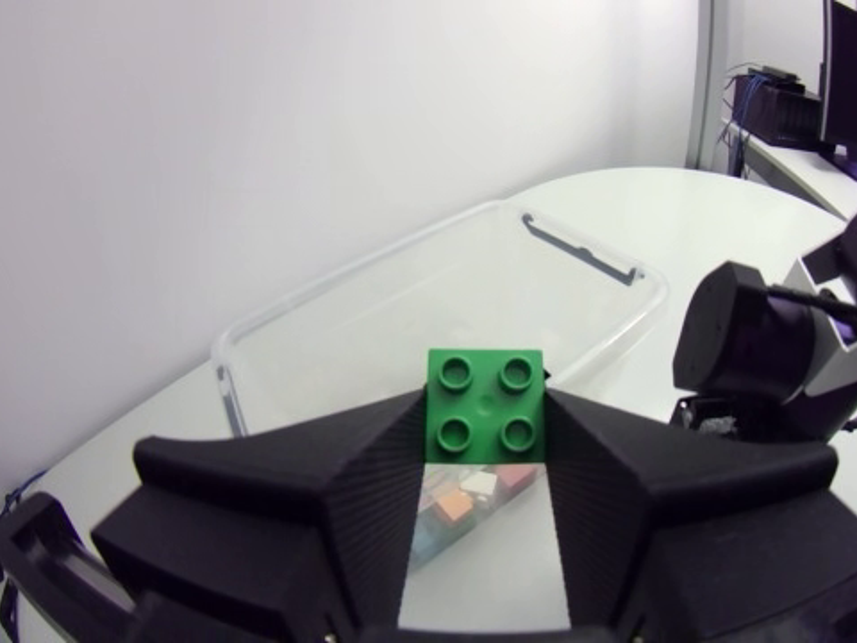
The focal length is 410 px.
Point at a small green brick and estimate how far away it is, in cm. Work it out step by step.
Position in the image: (484, 383)
Endpoints: (484, 350), (484, 463)
Size in the image = 463 − 350 = 113 px
Real size ≈ 3.0 cm
Distance = focal length × real size ÷ size in the image = 410 × 3.0 ÷ 113 = 10.9 cm
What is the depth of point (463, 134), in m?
0.651
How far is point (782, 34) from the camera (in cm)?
130.4
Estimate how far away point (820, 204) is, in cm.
79.3
